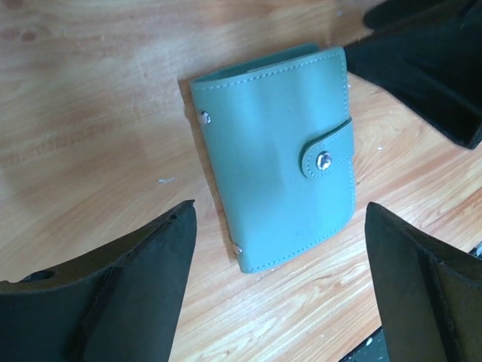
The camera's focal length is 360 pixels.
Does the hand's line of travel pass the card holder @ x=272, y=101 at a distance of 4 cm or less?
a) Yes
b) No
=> a) Yes
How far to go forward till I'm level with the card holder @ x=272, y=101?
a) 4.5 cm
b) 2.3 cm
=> a) 4.5 cm
